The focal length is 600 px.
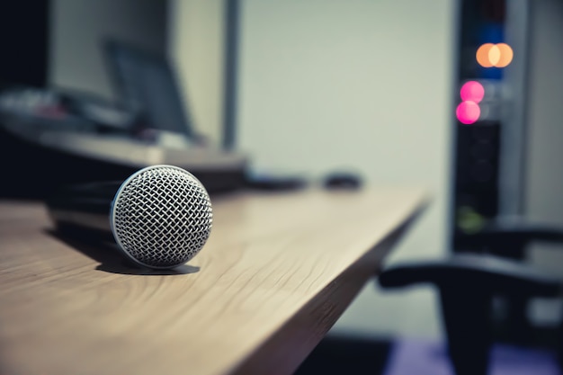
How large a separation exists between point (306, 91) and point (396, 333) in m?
1.08

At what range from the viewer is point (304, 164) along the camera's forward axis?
2551 millimetres

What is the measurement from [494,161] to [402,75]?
4.40 ft

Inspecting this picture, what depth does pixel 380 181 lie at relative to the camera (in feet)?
8.11

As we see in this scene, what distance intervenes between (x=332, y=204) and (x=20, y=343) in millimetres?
919

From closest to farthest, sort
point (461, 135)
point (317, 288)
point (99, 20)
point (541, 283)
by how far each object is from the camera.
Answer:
point (317, 288)
point (541, 283)
point (99, 20)
point (461, 135)

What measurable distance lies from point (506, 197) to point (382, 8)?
1103 millimetres

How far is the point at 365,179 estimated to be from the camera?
248 centimetres

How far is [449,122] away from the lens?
96.7 inches

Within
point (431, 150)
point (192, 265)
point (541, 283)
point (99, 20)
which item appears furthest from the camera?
point (431, 150)

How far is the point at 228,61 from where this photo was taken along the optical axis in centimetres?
262

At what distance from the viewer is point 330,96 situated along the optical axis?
254cm

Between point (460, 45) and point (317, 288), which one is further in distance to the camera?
point (460, 45)

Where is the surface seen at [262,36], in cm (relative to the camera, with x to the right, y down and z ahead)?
(-8, -66, 259)

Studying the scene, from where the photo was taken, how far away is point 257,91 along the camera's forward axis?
2.60 metres

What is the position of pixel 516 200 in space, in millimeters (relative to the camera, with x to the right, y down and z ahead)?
(1106, 63, 2807)

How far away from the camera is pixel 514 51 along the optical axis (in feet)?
9.37

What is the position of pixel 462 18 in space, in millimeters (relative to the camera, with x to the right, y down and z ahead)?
(798, -744, 2627)

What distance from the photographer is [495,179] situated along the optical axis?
11.8 feet

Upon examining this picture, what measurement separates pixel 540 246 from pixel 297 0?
5.21 feet

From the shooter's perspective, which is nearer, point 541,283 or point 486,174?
point 541,283

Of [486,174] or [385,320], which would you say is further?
[486,174]

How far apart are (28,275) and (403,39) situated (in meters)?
2.32
